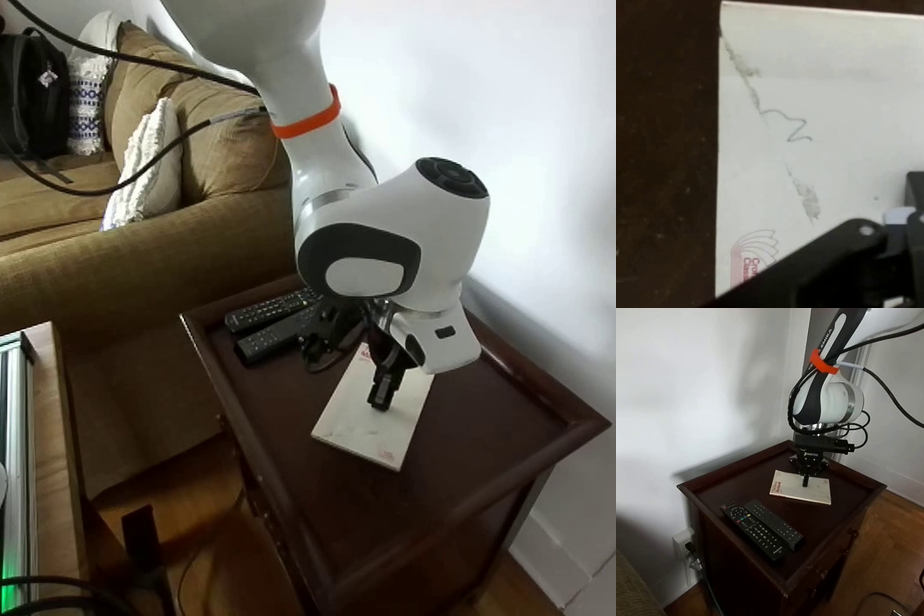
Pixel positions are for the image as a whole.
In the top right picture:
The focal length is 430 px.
> Is the point at column 784, row 17 more remote from the camera than the point at column 692, row 224?
A) No
B) Yes
A
> Depth to the point at column 697, row 56, please.
A) 17.3 cm
B) 27.0 cm
A
> How far does the point at column 622, row 122 lie from the point of view of this shot?
A) 10.4 cm
B) 18.4 cm
B
> How far into the scene is the point at column 728, row 101, counting from the camera?
A) 11.1 cm
B) 27.4 cm
C) 17.5 cm
C
